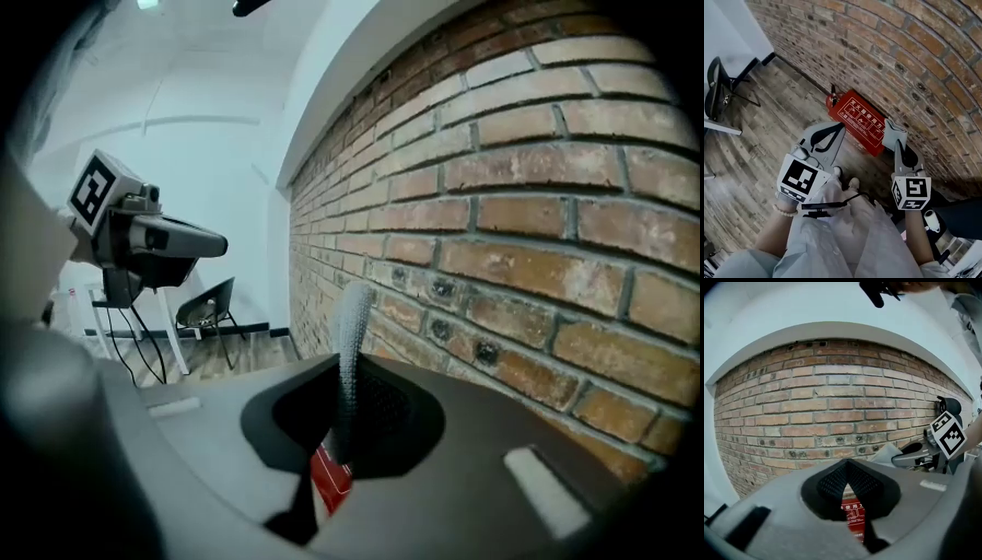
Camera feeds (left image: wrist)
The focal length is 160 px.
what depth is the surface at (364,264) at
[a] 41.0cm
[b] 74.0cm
a
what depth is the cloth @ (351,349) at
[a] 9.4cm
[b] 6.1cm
a
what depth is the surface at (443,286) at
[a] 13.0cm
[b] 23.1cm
b
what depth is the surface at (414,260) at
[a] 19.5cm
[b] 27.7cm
b
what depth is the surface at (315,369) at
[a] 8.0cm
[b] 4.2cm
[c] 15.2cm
a
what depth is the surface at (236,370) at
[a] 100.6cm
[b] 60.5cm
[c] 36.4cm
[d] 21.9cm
a
